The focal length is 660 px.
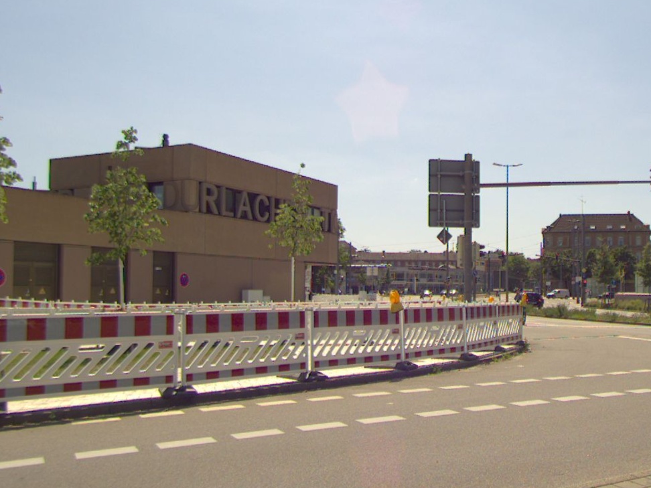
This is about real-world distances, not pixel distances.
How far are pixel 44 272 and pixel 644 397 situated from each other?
846 inches

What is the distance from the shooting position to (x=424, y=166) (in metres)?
23.6

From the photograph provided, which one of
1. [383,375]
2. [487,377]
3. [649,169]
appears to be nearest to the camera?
[487,377]

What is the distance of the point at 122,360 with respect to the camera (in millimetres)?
14151

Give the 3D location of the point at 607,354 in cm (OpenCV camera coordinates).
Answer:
(588, 221, 1312)

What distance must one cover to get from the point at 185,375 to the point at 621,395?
570 cm

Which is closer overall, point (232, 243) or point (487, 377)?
point (487, 377)

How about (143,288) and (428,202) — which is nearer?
(428,202)

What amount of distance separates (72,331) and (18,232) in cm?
1656

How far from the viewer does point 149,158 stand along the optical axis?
31097 mm

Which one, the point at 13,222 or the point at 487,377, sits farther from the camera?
the point at 13,222

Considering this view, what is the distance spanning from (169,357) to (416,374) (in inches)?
234

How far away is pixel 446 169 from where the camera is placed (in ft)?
77.7

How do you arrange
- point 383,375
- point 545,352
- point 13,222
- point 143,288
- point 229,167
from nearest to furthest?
point 383,375, point 545,352, point 13,222, point 143,288, point 229,167

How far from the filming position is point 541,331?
2068 centimetres

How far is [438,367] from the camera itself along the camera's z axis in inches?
457

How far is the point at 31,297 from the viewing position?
70.3 ft

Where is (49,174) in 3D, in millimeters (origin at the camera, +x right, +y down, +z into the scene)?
(-13433, -3267, 34418)

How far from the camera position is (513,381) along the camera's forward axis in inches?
372

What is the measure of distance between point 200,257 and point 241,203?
3960 mm

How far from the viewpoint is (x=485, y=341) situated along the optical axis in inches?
579

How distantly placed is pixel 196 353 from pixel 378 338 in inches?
201

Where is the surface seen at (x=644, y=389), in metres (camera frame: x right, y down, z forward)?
(4.34, 1.91, 8.49)
